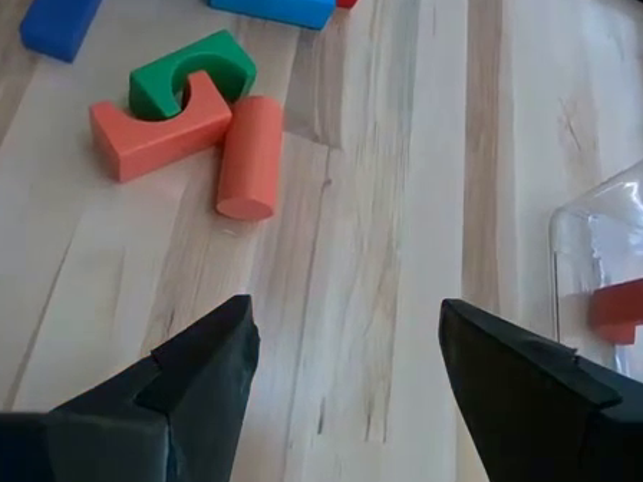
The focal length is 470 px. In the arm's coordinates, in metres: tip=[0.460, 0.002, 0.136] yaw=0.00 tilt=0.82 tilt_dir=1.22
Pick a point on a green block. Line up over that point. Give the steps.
Green block: pixel (213, 55)
Spot straight below the gripper: (233, 377)
Gap right in the picture: about -0.030 m
Gap up in the picture: about 0.156 m
Picture right, in the arm's axes = (cos(yaw), sin(yaw)) = (cos(0.00), sin(0.00)) = (1.000, 0.000)
Picture up, in the arm's axes = (-sin(yaw), cos(yaw)) = (0.000, 1.000)
Move = gap right * picture right + gap up * picture up = -0.030 * (1.000, 0.000) + 0.156 * (0.000, 1.000) = (-0.030, 0.156) m
Target = tip + move = (0.460, 0.002) + (-0.030, 0.156) = (0.430, 0.158) m
Distance to move = sqrt((-0.030)^2 + 0.156^2) = 0.159 m
Already lined up (within 0.02 m)? 0.159 >= 0.02, so no
